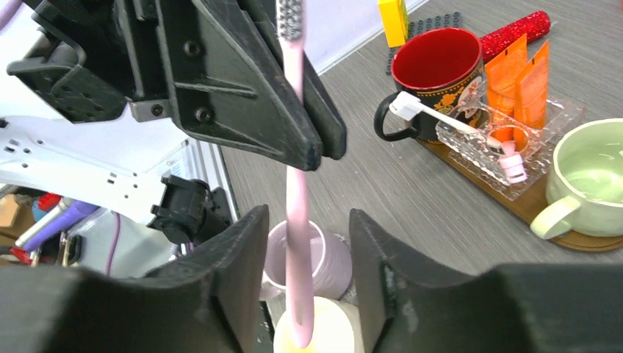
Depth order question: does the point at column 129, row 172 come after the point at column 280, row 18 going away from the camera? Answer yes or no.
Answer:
Yes.
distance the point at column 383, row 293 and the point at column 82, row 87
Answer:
About 25 centimetres.
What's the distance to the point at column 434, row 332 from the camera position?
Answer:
About 6 centimetres.
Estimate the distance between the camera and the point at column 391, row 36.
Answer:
About 60 centimetres.
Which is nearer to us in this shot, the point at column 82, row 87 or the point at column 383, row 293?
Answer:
The point at column 383, row 293.
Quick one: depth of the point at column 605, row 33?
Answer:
About 45 centimetres.
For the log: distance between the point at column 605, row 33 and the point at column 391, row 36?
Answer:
About 31 centimetres.
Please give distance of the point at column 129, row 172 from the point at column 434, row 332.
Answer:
About 48 centimetres.
